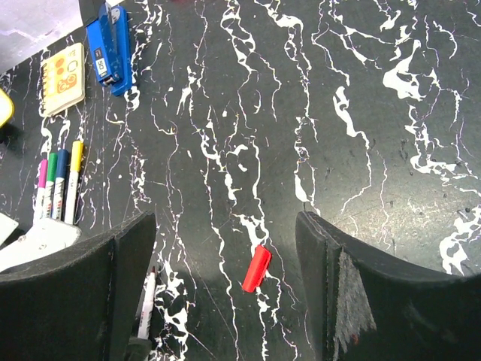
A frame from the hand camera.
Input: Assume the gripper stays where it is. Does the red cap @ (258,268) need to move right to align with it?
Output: no
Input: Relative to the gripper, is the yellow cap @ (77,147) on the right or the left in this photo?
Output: left
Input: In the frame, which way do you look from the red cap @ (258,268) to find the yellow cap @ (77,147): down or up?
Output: up
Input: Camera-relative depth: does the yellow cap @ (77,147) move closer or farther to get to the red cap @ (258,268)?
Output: closer
